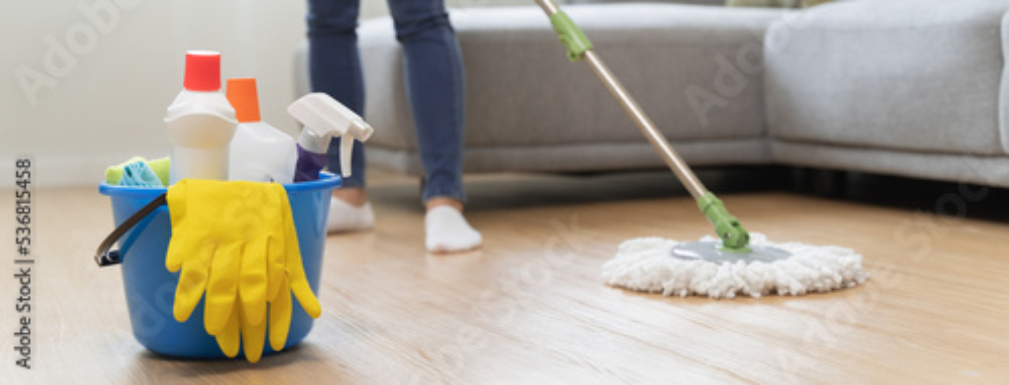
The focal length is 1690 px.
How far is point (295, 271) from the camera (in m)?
2.099
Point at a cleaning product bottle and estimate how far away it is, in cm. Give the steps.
Location: (200, 121)
Edges: (198, 178), (202, 51)
Apparent size = √((202 − 198)² + (178 − 51)²) = 127 px
Real size ≈ 15.5 cm
Depth = focal length × real size ÷ apparent size = 1690 × 15.5 ÷ 127 = 206.3 cm
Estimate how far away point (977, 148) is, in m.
3.287
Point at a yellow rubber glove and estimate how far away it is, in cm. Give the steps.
Location: (237, 261)
Edges: (206, 180), (275, 349)
Apparent size = √((275 − 206)² + (349 − 180)²) = 183 px
Real size ≈ 22.1 cm
Depth = focal length × real size ÷ apparent size = 1690 × 22.1 ÷ 183 = 204.1 cm
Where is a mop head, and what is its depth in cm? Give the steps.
Location: (733, 275)
Edges: (604, 269), (866, 275)
Apparent size = √((866 − 604)² + (275 − 269)²) = 262 px
Real size ≈ 39.5 cm
Depth = focal length × real size ÷ apparent size = 1690 × 39.5 ÷ 262 = 254.8 cm
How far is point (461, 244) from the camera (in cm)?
303.8
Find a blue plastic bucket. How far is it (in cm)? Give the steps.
Location: (164, 283)
Edges: (126, 289), (323, 236)
Apparent size = √((323 − 126)² + (289 − 236)²) = 204 px
Real size ≈ 25.6 cm
Depth = focal length × real size ÷ apparent size = 1690 × 25.6 ÷ 204 = 212.1 cm
